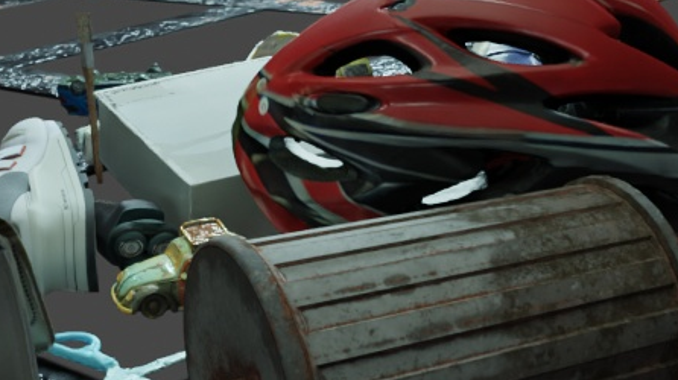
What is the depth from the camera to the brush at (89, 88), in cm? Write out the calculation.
Edges: (83, 15), (100, 182)
True span across the line of sight ≈ 14.0 cm
Span in pixels = √((100 − 83)² + (182 − 15)²) = 168 px
Focal length ≈ 1390 px
Depth = focal length × true span ÷ span in pixels = 1390 × 14.0 ÷ 168 = 115.8 cm
